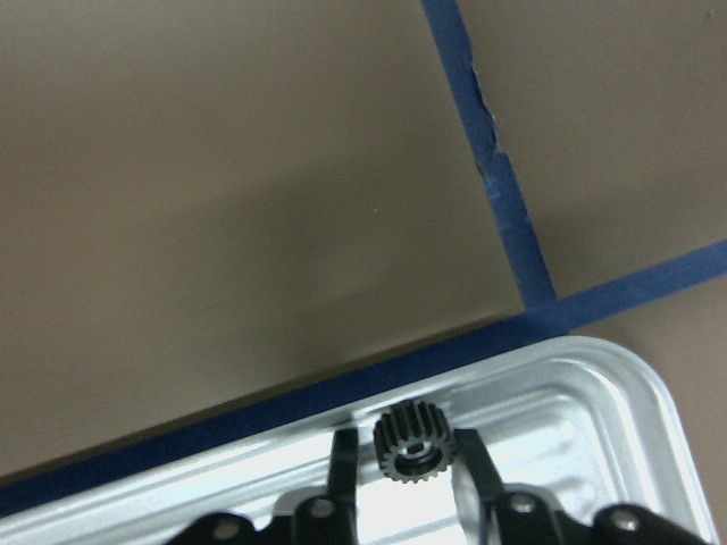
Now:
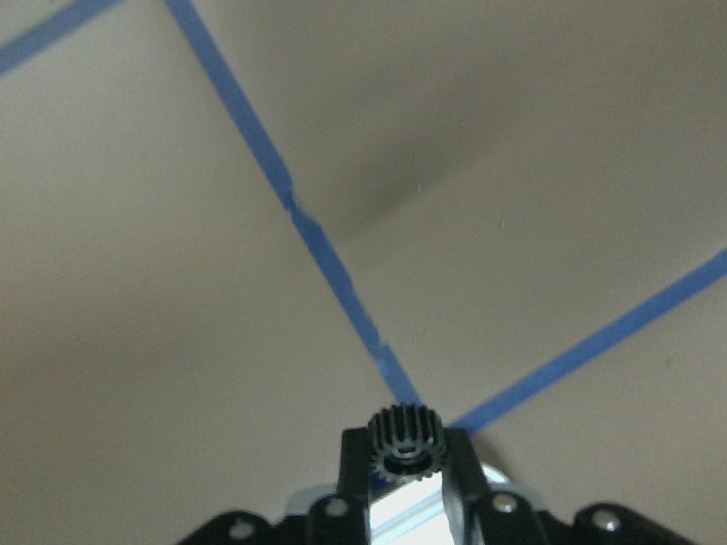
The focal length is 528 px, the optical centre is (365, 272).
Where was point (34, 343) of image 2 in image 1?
[9, 61]
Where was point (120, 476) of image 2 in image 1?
[79, 275]
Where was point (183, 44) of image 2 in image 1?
out of view
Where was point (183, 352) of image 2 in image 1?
[209, 113]
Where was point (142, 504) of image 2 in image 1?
[99, 324]
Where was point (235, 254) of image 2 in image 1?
out of view
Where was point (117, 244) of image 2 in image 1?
out of view
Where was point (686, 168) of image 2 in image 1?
out of view
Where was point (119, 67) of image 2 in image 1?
out of view
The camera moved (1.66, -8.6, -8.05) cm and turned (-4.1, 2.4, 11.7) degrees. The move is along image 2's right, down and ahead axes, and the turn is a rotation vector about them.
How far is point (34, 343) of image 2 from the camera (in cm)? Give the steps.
In image 1: (9, 61)
Lens distortion: small
Corrected for the turn = (9, 61) rotated by (4.1, -2.4, -11.7) degrees = (-76, 93)
Parallax in y = 93 - 343 = -250 px
Pixels from centre = 93 - 272 = -179 px
Depth = (focal length * move down - pixels from centre * move ahead) / parallax = (528 * (-8.6) - (-179) * (-8.05)) / (-250) = (-4540.8 - 1440.95) / (-250) = -5981.75 / (-250) = 23.9 cm
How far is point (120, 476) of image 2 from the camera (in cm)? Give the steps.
In image 1: (79, 275)
Lens distortion: small
Corrected for the turn = (79, 275) rotated by (4.1, -2.4, -11.7) degrees = (53, 299)
Parallax in y = 299 - 476 = -177 px
Pixels from centre = 299 - 272 = 27 px
Depth = (focal length * move down - pixels from centre * move ahead) / parallax = (528 * (-8.6) - 27 * (-8.05)) / (-177) = (-4540.8 - (-217.35)) / (-177) = -4323.45 / (-177) = 24.4 cm
